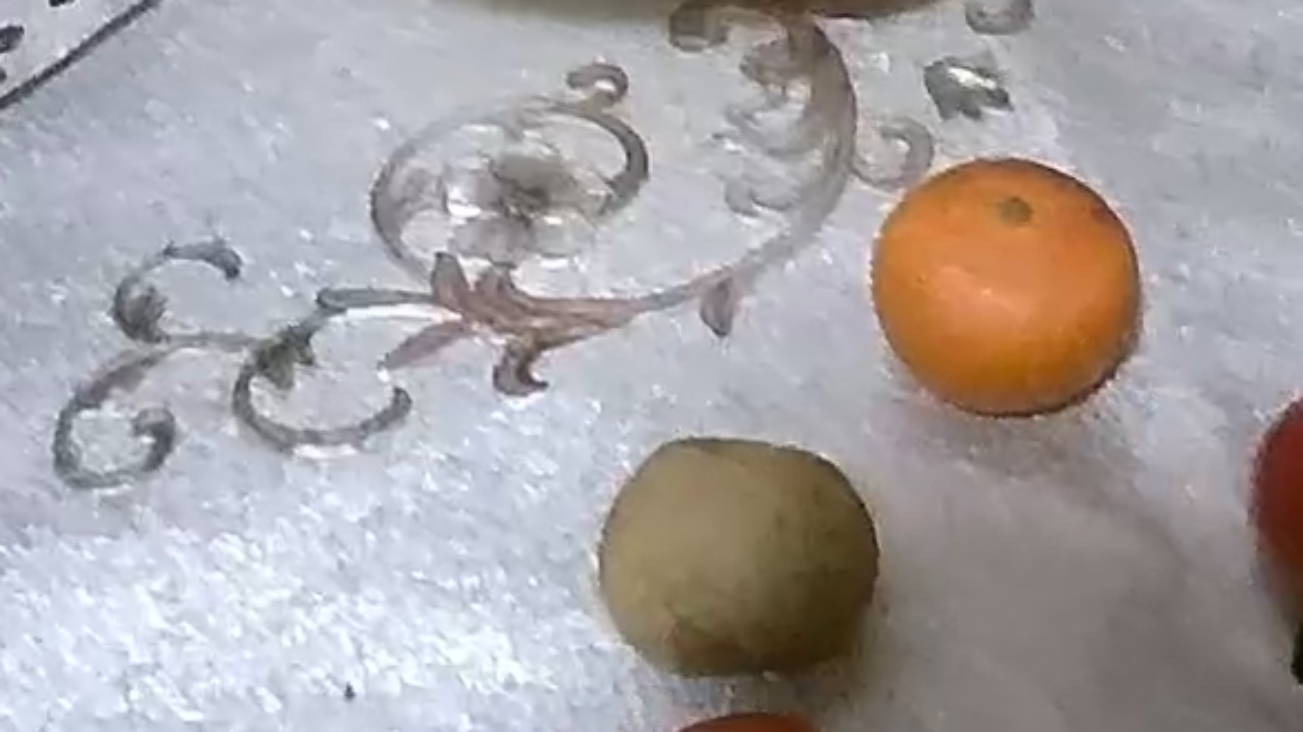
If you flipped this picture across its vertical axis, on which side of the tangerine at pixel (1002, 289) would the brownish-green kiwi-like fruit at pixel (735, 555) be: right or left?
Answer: right
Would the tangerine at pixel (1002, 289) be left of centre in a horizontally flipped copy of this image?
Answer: yes
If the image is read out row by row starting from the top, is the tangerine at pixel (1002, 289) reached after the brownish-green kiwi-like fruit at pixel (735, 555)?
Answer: no
